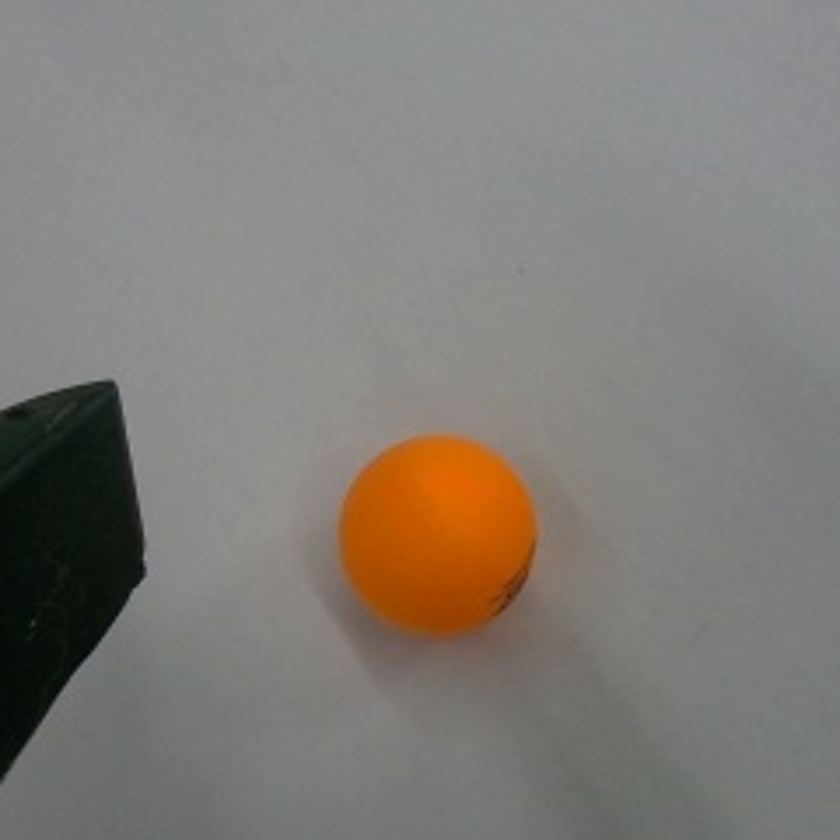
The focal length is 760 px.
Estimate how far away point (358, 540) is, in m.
0.146
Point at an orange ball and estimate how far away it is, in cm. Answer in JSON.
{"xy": [439, 516], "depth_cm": 14.2}
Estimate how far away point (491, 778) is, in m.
0.155
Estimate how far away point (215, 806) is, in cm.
15.1
